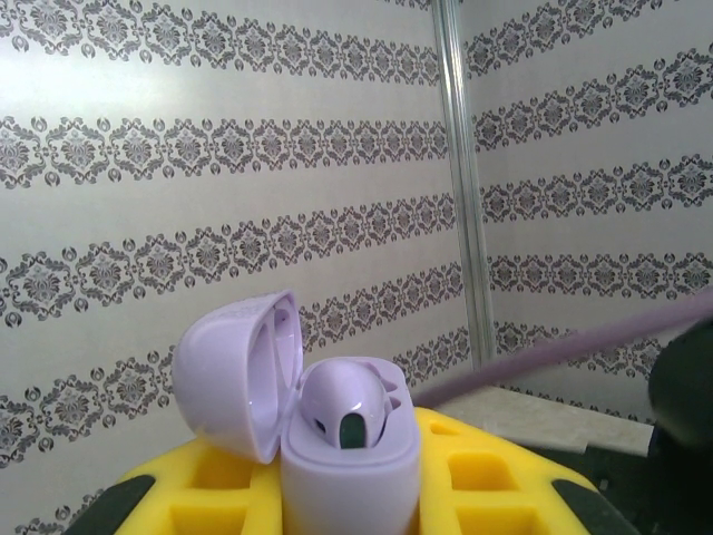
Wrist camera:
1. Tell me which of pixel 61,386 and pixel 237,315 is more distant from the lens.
pixel 61,386
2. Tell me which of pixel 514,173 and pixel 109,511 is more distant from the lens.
pixel 514,173
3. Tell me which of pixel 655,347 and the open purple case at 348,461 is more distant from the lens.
pixel 655,347
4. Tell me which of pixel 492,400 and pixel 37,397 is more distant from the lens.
pixel 492,400
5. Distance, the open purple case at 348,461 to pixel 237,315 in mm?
27
